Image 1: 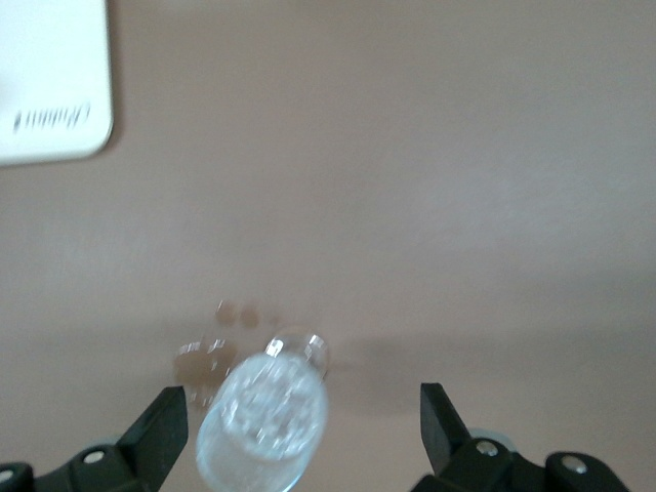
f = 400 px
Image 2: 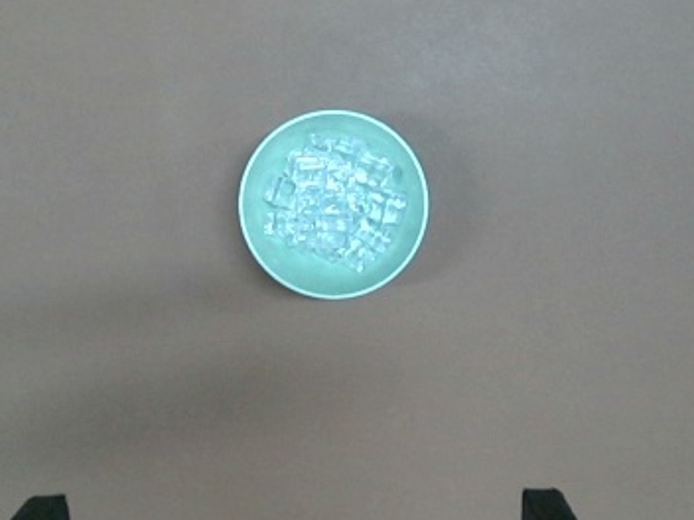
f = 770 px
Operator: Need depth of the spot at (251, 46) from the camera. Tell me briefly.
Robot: Around 577 millimetres.
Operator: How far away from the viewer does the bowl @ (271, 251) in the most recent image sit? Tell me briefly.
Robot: Around 567 millimetres.
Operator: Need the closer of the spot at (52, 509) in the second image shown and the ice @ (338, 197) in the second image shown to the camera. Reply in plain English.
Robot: Should be the spot at (52, 509) in the second image shown.
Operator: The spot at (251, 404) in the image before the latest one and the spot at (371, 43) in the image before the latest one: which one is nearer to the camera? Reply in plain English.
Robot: The spot at (251, 404) in the image before the latest one.
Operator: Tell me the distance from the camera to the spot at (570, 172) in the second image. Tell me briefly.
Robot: 595 millimetres.
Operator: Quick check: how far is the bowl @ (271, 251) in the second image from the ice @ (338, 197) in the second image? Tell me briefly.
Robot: Roughly 64 millimetres in a straight line.
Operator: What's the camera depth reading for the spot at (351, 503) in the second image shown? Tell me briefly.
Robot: Approximately 633 millimetres.
